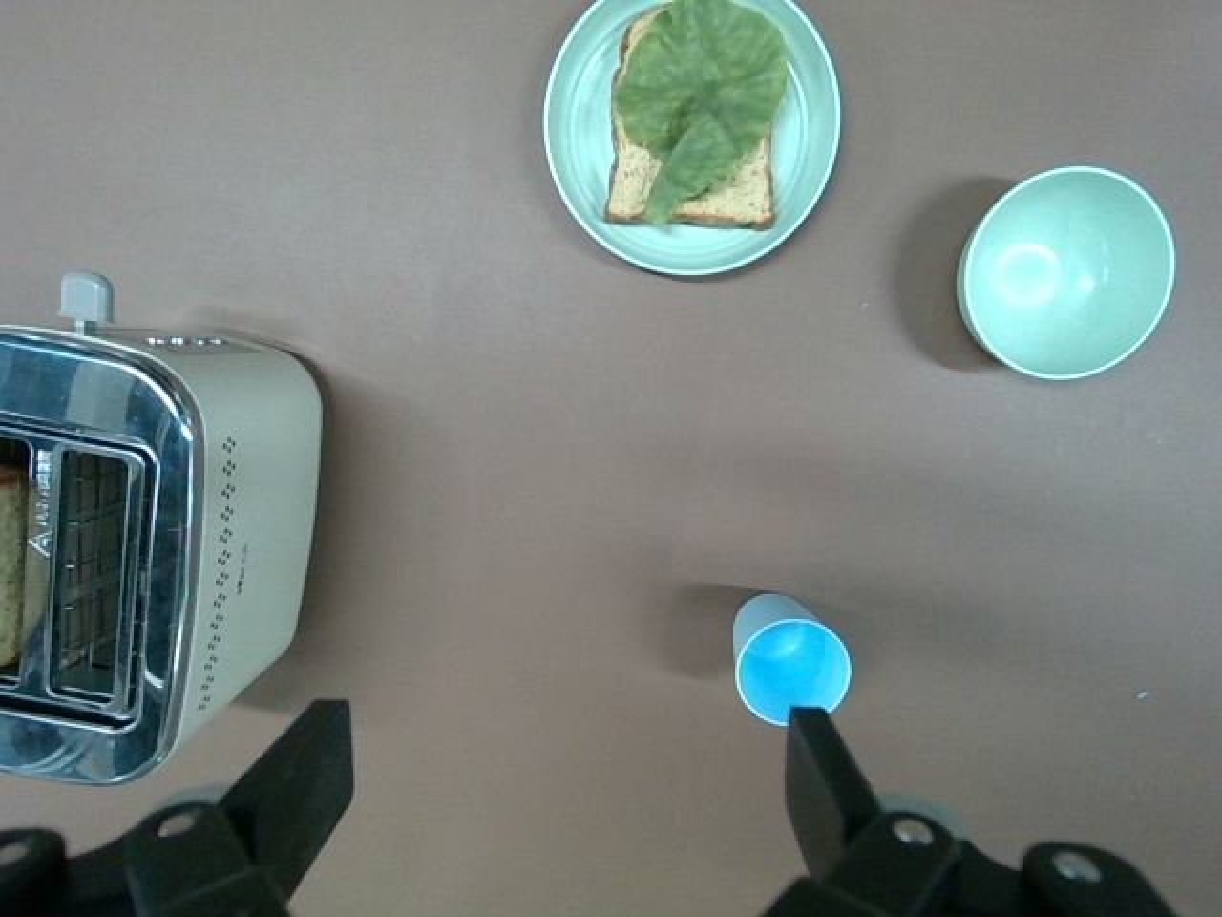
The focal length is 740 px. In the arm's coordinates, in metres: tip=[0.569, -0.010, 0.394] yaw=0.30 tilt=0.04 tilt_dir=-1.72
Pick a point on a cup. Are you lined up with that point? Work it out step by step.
Cup: pixel (791, 660)
Where the gripper would land: (613, 483)
Offset right in the image ≈ 0.132 m
Offset up in the image ≈ -0.135 m
Image right, in the arm's axes = (cos(yaw), sin(yaw)) = (cos(0.30), sin(0.30)) = (0.955, 0.296)
Image up, in the arm's axes = (-sin(yaw), cos(yaw)) = (-0.296, 0.955)
Move = offset right × image right + offset up × image up = 0.132 × (0.955, 0.296) + (-0.135) × (-0.296, 0.955) = (0.166, -0.090) m
Target = tip + move = (0.569, -0.010) + (0.166, -0.090) = (0.735, -0.100) m
Length of the move = √(0.166² + (-0.090)²) = 0.189 m
Lined up (within 0.02 m)? 0.189 ≥ 0.02, so no
